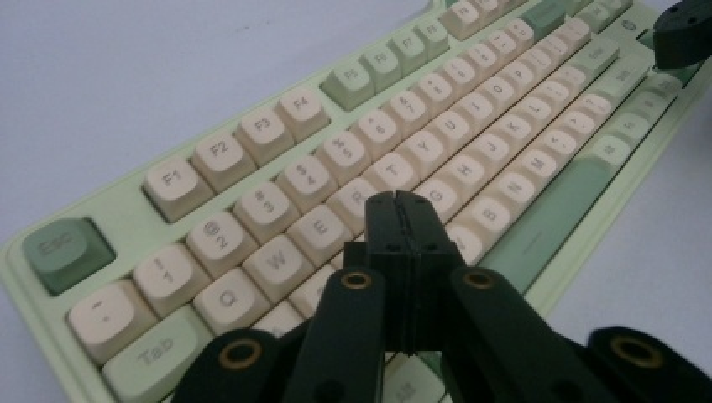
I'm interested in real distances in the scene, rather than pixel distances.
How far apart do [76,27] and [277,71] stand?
126mm

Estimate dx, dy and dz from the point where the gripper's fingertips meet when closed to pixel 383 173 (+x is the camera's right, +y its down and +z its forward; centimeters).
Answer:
(0.1, -1.9, 3.0)

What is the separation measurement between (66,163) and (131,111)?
0.040 m

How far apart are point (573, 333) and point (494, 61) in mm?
132

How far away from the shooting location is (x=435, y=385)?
10.8 centimetres

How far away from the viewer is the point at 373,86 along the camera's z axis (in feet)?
0.549

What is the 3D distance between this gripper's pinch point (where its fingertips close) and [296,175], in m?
0.042

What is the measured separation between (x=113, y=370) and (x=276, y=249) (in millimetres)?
55

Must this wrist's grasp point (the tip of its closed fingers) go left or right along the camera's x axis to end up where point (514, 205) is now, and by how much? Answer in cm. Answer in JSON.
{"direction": "right", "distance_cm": 5.3}

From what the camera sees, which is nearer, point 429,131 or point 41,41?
point 429,131

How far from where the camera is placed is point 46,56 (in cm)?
20.4

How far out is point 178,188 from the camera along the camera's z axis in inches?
4.91

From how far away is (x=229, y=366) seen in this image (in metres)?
0.055

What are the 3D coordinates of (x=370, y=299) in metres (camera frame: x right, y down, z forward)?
(0.002, 0.017, 0.064)

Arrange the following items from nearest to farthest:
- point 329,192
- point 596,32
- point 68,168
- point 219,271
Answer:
point 219,271 < point 329,192 < point 68,168 < point 596,32

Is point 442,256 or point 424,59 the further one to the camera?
point 424,59

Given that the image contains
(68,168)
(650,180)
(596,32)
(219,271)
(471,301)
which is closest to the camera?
(471,301)

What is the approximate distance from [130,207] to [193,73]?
0.364 ft

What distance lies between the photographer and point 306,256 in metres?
0.126

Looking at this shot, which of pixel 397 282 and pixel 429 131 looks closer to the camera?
pixel 397 282

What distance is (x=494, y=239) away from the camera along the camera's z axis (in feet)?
0.448

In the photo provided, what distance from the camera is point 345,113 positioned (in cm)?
16.3

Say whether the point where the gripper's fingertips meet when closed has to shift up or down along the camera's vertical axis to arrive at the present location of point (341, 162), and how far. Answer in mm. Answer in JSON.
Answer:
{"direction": "up", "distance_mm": 23}

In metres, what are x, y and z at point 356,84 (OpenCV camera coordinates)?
(0.000, -0.052, 0.160)

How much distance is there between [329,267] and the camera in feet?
0.407

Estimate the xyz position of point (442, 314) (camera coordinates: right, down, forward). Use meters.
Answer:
(0.017, 0.023, 0.073)
